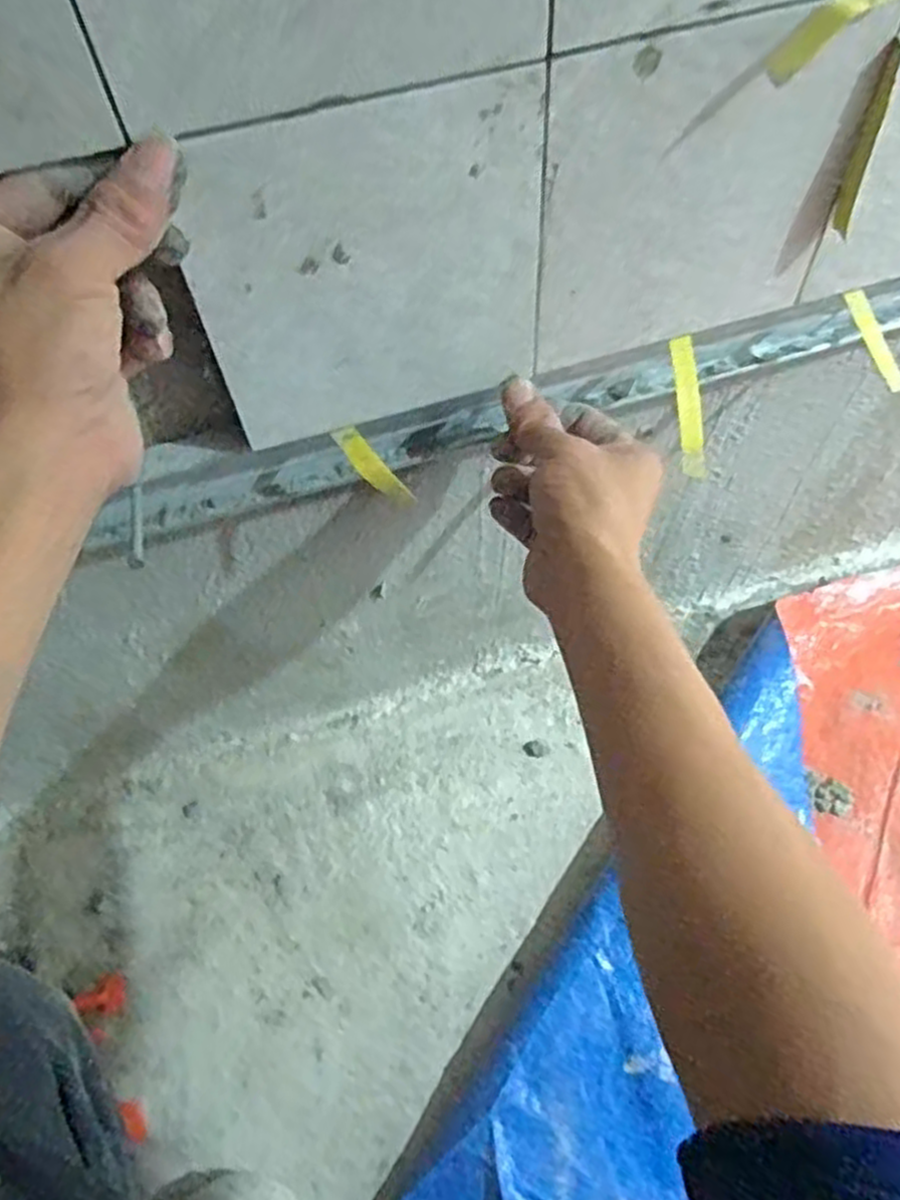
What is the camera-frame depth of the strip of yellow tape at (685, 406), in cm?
41.9
